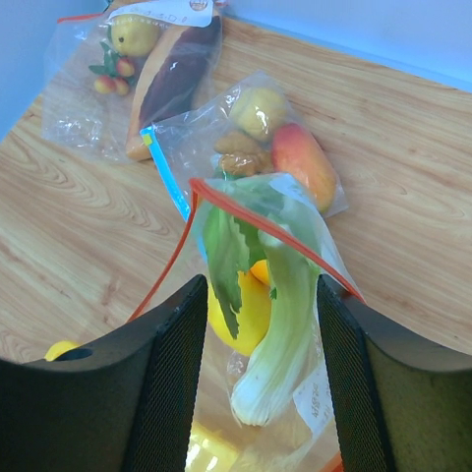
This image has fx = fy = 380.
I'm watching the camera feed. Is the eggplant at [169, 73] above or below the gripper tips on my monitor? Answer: The eggplant at [169, 73] appears above the gripper tips in the image.
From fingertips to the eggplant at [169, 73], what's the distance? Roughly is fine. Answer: About 429 millimeters.
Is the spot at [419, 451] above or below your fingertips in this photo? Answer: In the photo, the spot at [419, 451] is below the fingertips.
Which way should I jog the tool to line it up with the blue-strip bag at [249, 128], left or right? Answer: Left for the blue-strip bag at [249, 128].
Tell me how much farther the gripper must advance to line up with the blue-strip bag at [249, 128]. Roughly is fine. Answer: About 286 millimeters along the axis.
